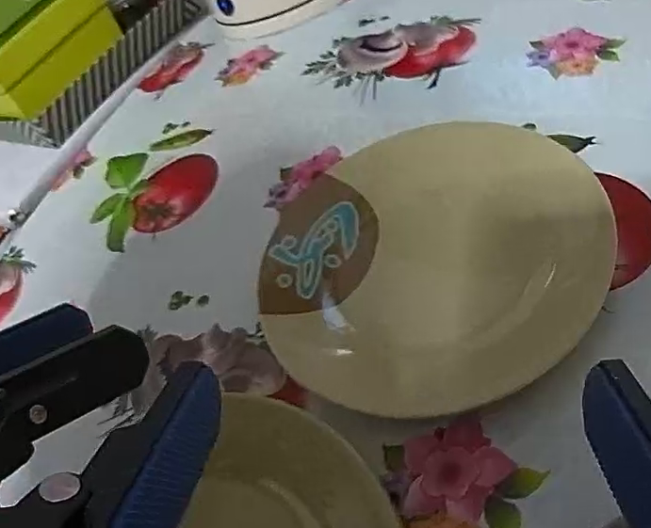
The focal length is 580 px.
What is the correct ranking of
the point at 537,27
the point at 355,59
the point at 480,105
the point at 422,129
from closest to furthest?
the point at 422,129
the point at 480,105
the point at 537,27
the point at 355,59

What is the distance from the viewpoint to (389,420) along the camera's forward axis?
21.1cm

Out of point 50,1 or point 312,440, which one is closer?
point 312,440

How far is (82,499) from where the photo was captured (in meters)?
0.078

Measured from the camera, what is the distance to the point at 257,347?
10.10 inches

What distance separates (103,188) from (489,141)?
10.95 inches

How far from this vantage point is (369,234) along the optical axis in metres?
0.260

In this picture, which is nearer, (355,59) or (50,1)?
(355,59)

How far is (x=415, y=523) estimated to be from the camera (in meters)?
0.183

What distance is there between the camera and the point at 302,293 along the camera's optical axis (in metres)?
0.246

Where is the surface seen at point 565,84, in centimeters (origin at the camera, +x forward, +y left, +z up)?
(28.5, -13.0, 9.7)

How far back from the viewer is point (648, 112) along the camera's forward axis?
0.819 feet

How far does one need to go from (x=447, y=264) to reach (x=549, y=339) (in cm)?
6.3

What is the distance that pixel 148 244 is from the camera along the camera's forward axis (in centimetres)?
33.6

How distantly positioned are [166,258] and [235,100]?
14.3cm

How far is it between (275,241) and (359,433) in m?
0.098

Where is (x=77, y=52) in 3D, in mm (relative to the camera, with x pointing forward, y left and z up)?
(516, 254, 204)

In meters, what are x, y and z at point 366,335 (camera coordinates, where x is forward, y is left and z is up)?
(0.229, -0.016, -0.028)

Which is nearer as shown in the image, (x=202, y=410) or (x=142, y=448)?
(x=142, y=448)

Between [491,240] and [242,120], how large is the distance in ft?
0.689

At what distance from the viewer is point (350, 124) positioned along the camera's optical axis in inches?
13.01

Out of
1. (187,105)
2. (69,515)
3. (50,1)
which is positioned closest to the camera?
(69,515)
